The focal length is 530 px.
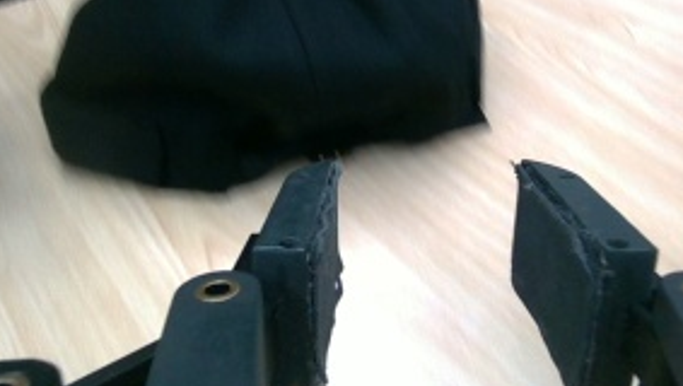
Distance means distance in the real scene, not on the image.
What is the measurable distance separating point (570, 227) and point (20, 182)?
262 mm

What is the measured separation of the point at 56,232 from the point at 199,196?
0.061 meters

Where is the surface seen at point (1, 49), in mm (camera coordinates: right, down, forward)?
(-213, -91, 342)

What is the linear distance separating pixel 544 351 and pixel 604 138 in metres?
0.125

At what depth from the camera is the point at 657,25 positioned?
0.322 meters

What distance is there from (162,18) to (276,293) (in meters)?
0.166

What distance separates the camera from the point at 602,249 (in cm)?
7.0

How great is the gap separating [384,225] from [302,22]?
0.091m

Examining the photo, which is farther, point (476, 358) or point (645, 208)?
point (645, 208)

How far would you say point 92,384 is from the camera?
65 millimetres

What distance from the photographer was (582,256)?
7.4 cm

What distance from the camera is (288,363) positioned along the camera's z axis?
0.078 m

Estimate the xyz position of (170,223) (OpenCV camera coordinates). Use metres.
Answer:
(-0.075, 0.013, 0.238)

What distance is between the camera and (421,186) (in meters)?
0.241

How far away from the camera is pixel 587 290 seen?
7.2 cm

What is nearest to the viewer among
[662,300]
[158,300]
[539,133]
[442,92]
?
[662,300]

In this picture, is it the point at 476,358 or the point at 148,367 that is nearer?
the point at 148,367

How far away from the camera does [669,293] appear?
0.065 meters

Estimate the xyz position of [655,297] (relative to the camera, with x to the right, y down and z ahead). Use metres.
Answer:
(0.042, 0.014, 0.068)

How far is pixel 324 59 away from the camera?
0.685ft

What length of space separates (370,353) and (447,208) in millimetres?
75

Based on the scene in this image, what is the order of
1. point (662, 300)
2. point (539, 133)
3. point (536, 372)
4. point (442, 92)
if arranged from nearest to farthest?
point (662, 300) → point (536, 372) → point (442, 92) → point (539, 133)

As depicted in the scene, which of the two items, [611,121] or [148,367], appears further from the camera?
[611,121]
